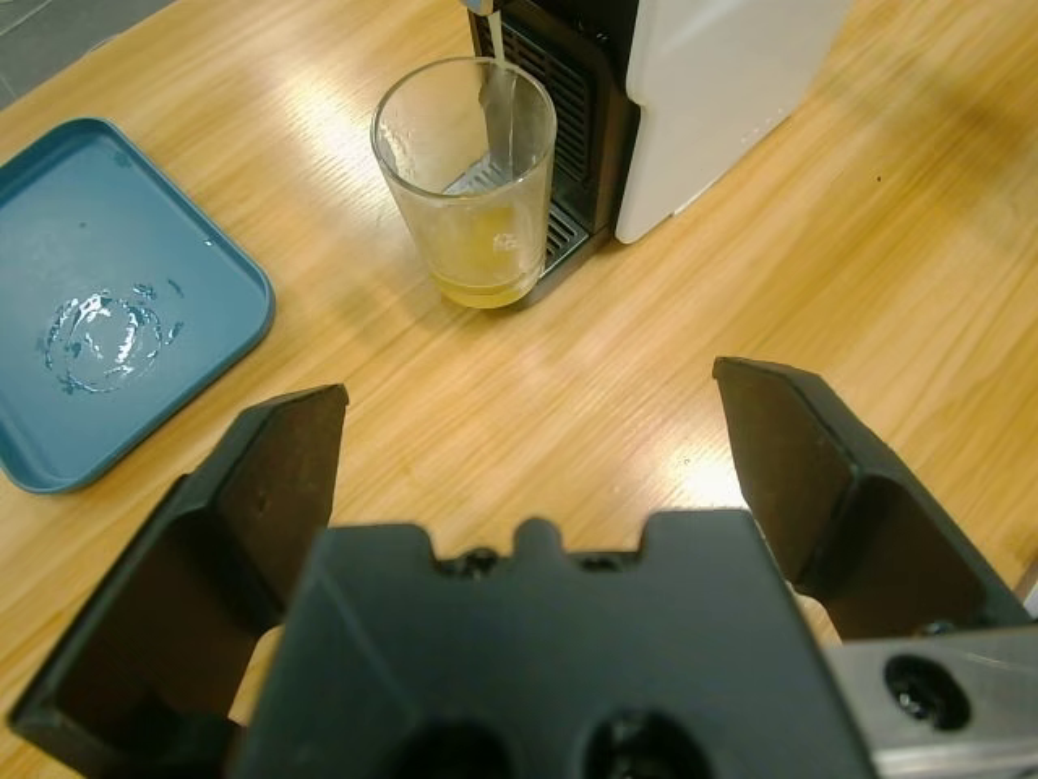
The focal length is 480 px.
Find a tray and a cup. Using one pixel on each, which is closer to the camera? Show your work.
Tray: pixel (132, 301), depth ~ 28.5 cm
Cup: pixel (463, 130), depth ~ 23.5 cm
Compare the depths: 23.5 < 28.5
Closer to the camera: cup
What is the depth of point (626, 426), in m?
0.263
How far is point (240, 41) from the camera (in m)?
0.354
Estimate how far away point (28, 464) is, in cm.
25.4
